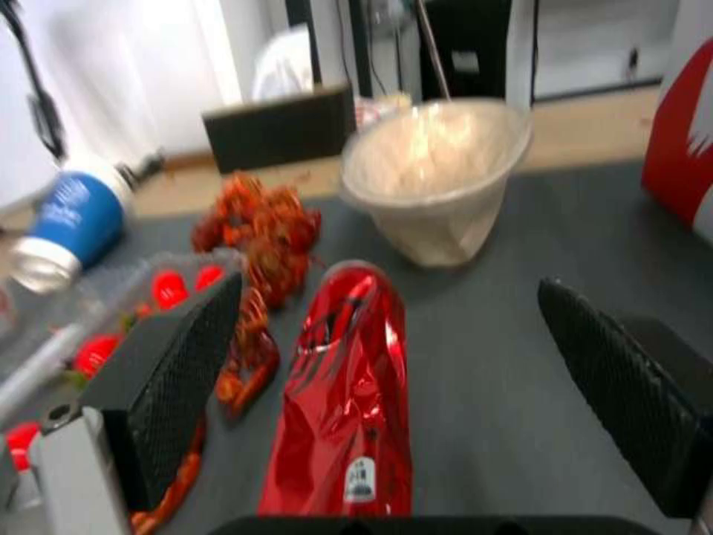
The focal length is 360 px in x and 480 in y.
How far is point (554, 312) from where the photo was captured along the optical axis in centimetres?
11.2

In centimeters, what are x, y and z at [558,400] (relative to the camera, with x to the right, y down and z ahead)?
(10.7, 5.3, 18.9)

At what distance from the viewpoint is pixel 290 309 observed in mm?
298

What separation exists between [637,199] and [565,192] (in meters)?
0.057

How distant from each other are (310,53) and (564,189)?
1.378ft

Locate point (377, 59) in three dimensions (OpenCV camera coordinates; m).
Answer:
(0.095, -0.693, 1.607)

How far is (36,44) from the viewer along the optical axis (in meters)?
0.731

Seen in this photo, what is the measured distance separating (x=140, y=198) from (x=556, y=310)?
674 mm

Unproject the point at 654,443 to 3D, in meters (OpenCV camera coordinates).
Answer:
(0.064, 0.028, 0.076)

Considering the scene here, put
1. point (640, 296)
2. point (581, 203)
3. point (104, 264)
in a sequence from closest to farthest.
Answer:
point (640, 296) < point (581, 203) < point (104, 264)

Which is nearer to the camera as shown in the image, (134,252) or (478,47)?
(134,252)

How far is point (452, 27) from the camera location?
2310 mm

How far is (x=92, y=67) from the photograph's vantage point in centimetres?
72.3

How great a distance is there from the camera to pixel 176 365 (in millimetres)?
84

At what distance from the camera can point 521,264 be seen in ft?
0.922

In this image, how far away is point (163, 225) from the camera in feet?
1.620

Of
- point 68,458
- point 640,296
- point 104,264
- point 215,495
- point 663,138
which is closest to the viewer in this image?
point 68,458

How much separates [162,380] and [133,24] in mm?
776

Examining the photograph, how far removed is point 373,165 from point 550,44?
2.462m

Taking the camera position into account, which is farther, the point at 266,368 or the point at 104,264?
the point at 104,264

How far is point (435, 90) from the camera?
96.47 inches

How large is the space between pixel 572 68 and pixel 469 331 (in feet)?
8.625

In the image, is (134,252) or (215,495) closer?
(215,495)
